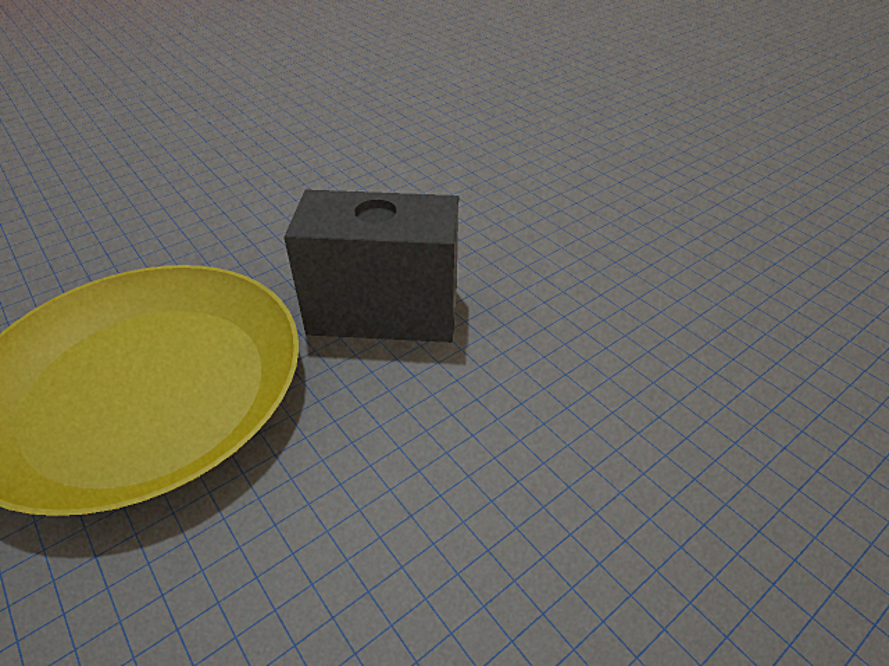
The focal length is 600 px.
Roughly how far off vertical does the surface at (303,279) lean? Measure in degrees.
0
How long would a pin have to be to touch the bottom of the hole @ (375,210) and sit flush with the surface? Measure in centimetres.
0.5
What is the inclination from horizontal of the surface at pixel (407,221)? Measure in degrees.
0
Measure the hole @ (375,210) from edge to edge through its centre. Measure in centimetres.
2.0
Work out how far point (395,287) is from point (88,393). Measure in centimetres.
15.1
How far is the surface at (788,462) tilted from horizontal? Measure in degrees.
0
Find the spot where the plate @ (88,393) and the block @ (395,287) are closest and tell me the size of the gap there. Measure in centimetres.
0.6
